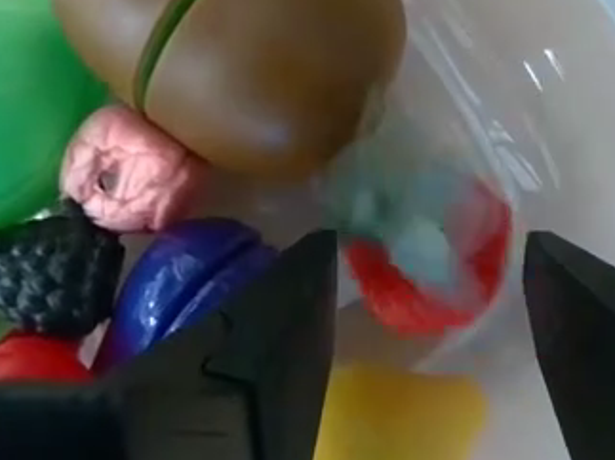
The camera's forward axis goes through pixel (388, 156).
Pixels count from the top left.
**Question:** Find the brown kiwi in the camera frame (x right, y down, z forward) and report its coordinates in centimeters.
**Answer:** (-2.5, -2.4, 9.8)

